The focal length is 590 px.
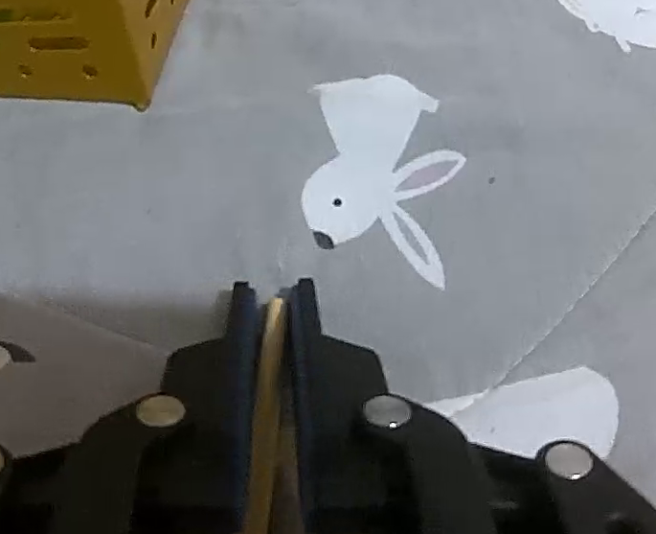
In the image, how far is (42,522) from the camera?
71mm

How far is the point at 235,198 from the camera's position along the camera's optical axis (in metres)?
0.143

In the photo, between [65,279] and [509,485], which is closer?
[509,485]

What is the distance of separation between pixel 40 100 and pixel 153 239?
2.65 inches

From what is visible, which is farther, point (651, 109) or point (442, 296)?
point (651, 109)

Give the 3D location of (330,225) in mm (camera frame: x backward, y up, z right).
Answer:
(-140, 10, 1)

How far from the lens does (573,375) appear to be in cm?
12.2

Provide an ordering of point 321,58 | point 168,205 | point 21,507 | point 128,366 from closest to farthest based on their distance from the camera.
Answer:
point 21,507 → point 128,366 → point 168,205 → point 321,58

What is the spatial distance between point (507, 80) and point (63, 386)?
144 millimetres

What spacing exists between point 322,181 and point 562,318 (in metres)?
0.067

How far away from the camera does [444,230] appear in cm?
14.0

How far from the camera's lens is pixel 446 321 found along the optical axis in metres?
0.129

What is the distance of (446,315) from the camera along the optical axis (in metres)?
0.130

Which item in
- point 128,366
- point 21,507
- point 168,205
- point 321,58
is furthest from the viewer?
point 321,58

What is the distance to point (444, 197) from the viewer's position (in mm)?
144

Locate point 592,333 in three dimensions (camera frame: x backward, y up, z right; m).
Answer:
(-0.127, -0.017, 0.061)

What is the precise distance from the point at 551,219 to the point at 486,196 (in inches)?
0.70

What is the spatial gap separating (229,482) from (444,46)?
14.3cm

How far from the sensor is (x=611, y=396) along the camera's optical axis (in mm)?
120

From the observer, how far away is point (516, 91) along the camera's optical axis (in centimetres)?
16.1

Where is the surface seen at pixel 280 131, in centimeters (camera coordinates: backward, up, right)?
(-15.3, 3.6, -1.3)
